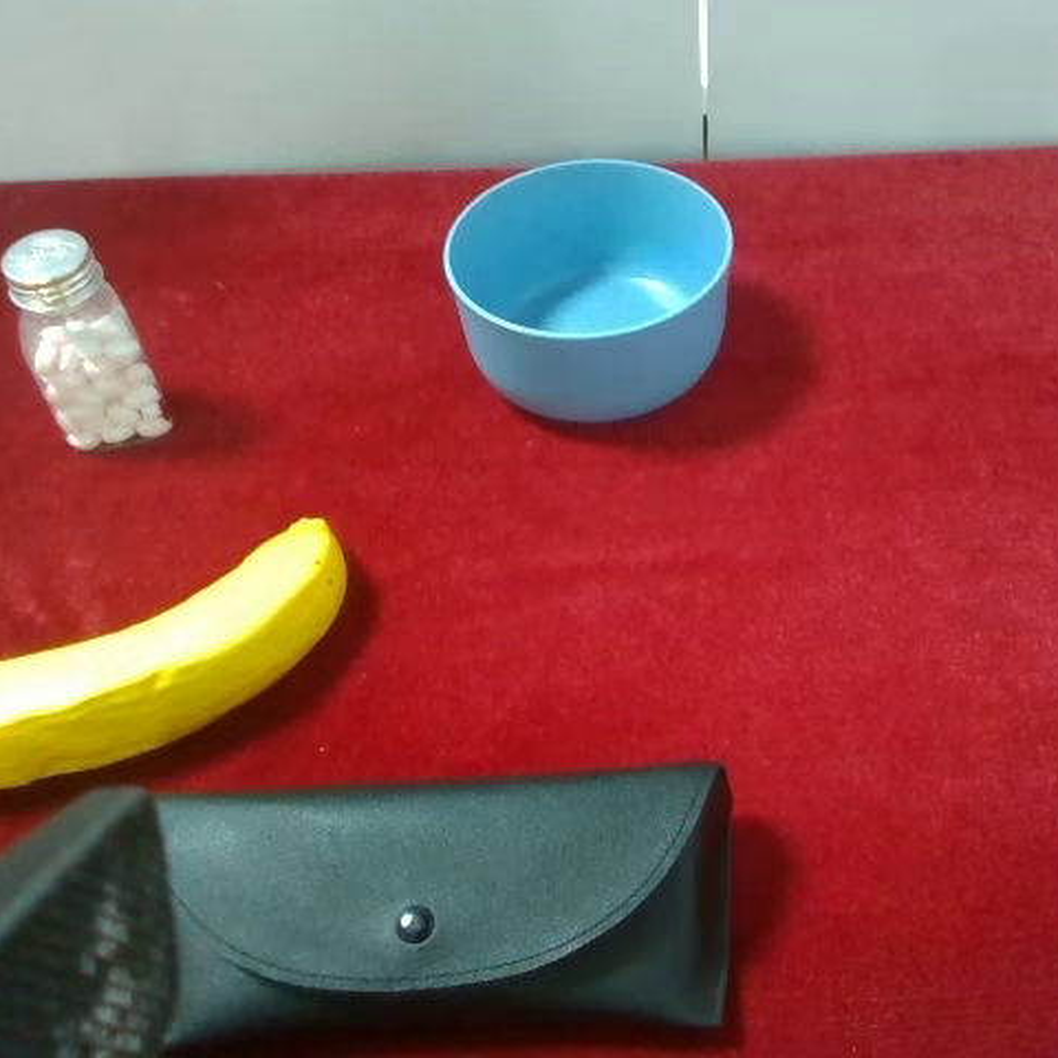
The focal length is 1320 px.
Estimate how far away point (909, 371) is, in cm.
54.3
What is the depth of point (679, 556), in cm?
48.3
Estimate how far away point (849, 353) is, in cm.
55.2
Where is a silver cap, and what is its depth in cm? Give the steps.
Pixel: (49, 270)
Opposite edges: (8, 284), (93, 255)
Span in the image = √((93 - 8)² + (284 - 255)²) = 90 px
True span ≈ 3.1 cm
Depth = focal length · true span / span in the image = 1320 · 3.1 / 90 = 45.5 cm
